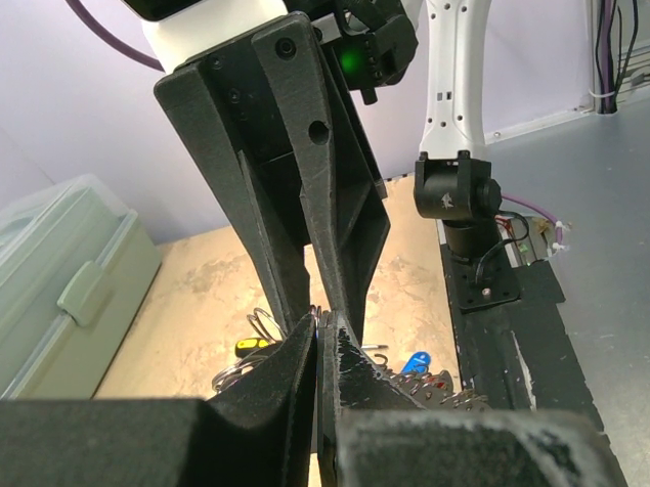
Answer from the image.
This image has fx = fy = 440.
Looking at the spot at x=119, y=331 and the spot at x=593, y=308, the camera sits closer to the spot at x=593, y=308.
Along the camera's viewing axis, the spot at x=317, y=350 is 11.8 centimeters out.
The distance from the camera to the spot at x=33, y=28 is 72.9 centimeters.
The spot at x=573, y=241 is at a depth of 51.1 centimeters.
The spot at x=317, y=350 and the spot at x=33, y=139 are 95.9 centimeters apart.
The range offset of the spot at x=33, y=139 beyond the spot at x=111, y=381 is 20.2 centimeters.
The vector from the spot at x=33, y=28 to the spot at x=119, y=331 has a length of 50.7 centimeters.
